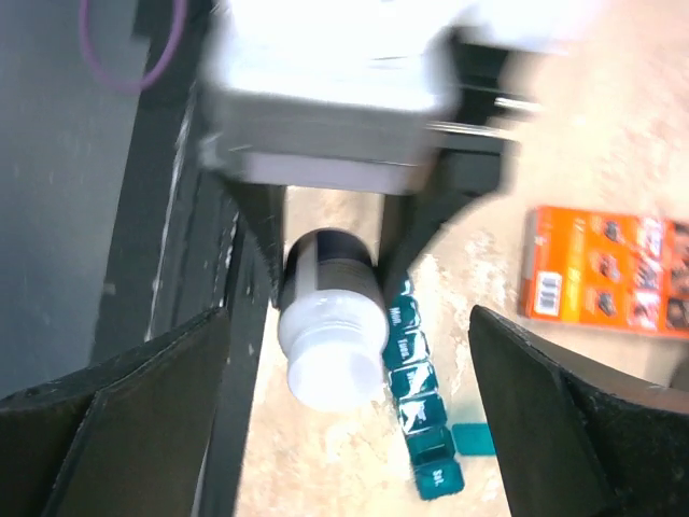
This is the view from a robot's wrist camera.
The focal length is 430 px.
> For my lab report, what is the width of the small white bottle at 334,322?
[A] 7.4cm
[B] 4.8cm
[B] 4.8cm
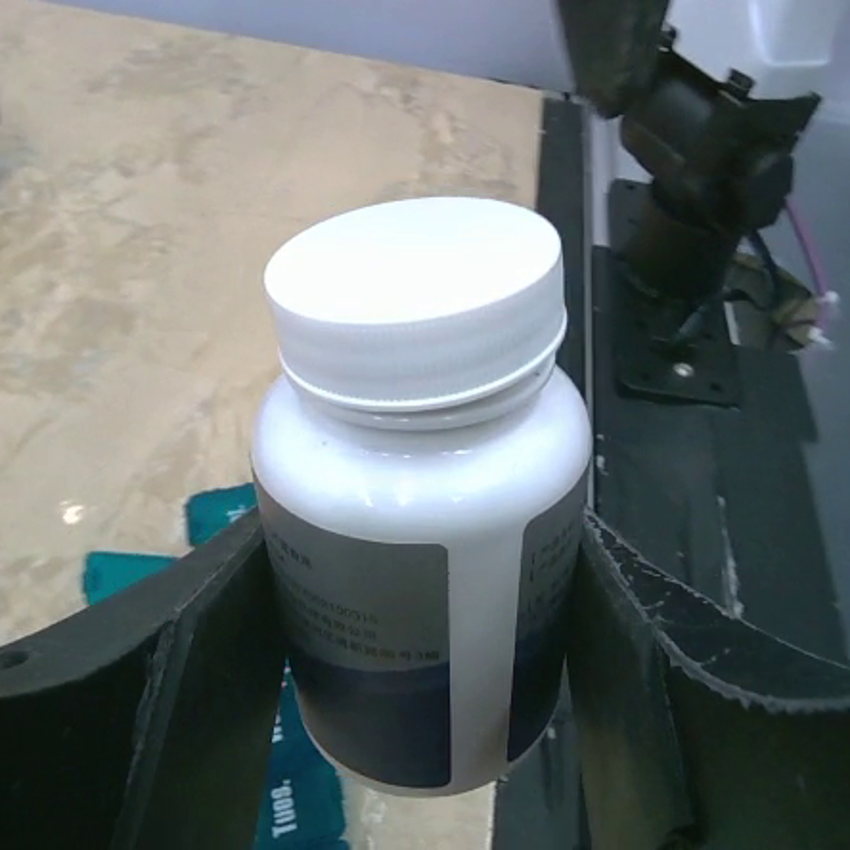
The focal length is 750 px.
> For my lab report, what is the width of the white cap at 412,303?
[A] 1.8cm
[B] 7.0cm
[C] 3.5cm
[C] 3.5cm
